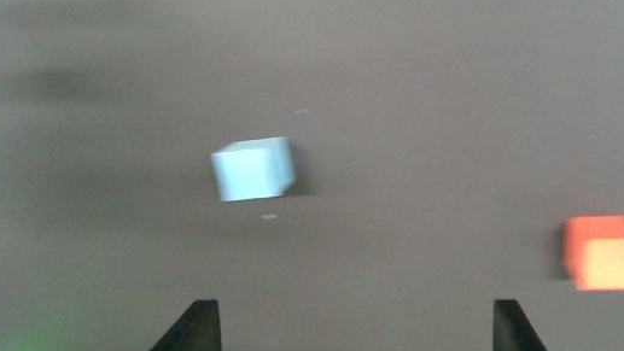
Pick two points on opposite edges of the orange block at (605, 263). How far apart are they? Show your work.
Real span ≈ 8.6 cm
Edge pixels: (605, 216), (605, 291)
Span in the image = 291 - 216 = 75 px
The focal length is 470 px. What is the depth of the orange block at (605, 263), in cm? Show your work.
Distance = focal length * real span / span in the image = 470 * 8.6 / 75 = 53.9 cm
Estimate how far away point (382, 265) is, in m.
0.610
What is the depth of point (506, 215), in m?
0.573
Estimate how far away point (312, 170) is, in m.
0.588
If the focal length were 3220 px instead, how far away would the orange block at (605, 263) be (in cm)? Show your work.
Distance = focal length * real span / span in the image = 3220 * 8.6 / 75 = 369.2 cm
